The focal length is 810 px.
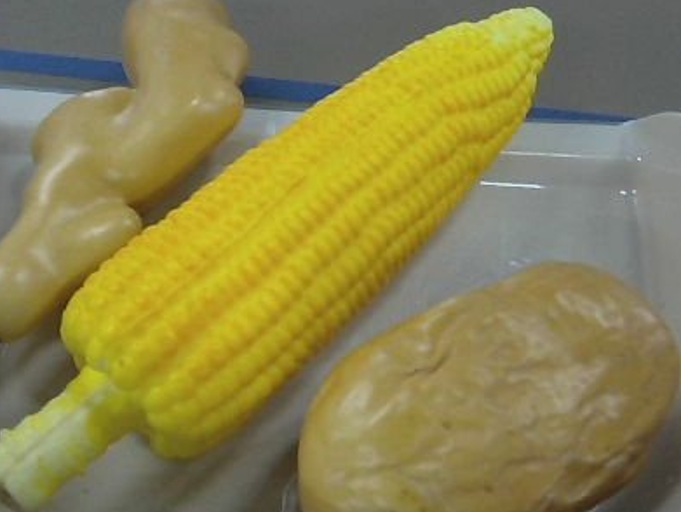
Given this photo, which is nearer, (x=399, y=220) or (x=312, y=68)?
(x=399, y=220)

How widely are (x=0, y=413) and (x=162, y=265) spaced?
6.4 cm

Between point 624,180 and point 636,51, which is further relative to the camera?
point 636,51

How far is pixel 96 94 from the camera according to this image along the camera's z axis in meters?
0.231

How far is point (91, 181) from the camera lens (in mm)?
214

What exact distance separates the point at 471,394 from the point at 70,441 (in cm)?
9.0

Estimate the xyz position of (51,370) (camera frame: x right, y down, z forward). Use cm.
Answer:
(-7.8, 3.1, 21.6)

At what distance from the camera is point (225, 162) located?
25.0 centimetres

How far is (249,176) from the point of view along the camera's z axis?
0.207m

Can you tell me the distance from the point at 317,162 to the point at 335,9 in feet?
0.410

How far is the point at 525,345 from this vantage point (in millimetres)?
177

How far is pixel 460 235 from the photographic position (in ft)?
0.839

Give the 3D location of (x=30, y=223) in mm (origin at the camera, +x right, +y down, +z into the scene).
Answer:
(-80, -8, 206)

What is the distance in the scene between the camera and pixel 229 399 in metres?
0.191

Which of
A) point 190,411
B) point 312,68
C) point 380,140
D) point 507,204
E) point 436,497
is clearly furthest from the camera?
point 312,68

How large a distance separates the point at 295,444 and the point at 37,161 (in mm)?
106

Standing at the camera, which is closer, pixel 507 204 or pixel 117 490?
pixel 117 490

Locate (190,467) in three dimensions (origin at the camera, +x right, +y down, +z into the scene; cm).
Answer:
(-3.9, 5.5, 20.8)

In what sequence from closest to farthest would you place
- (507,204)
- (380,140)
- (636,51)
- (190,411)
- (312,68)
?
(190,411) < (380,140) < (507,204) < (312,68) < (636,51)

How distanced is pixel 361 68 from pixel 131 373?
0.159m

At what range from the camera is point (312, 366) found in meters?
0.227

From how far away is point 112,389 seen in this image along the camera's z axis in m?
0.182

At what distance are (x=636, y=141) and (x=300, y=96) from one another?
0.381 ft
